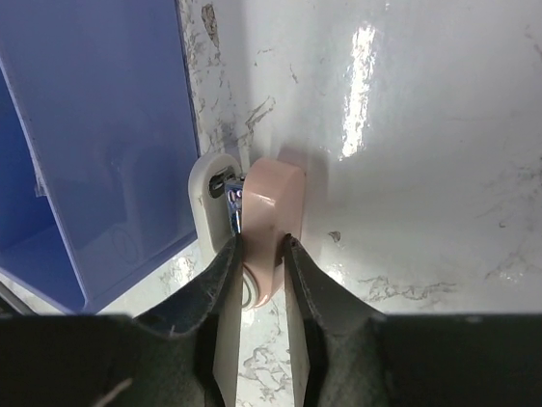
### Out of the surface at <261, 121> and the surface at <48, 258>, which one is the farther away?
The surface at <48, 258>

### Out of the surface at <535, 109> and the surface at <399, 143>, which one is the farther away?
The surface at <399, 143>

### Out of the surface at <28, 169> and the surface at <7, 22>, which one is the farther away?
The surface at <28, 169>

### Would the surface at <16, 224> be more than 400 millimetres from the camera in this shot? Answer yes or no.
No

### What is the direct line distance between the surface at <535, 109> and the surface at <28, 169>? Report lengths in mm. No need to be exact. Don't use digits.
Two hundred four millimetres

